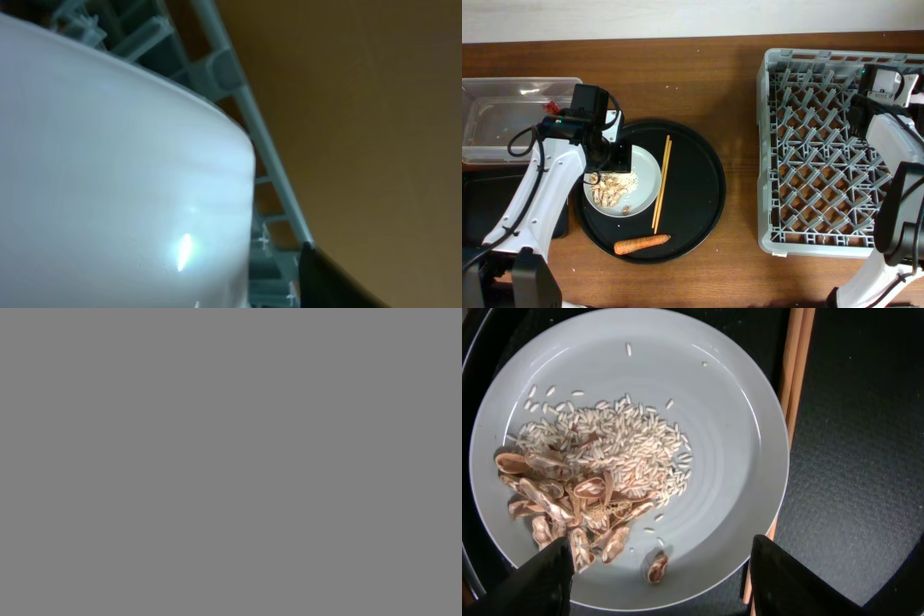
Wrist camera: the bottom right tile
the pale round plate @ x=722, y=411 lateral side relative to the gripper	right
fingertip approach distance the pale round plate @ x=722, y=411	117 mm
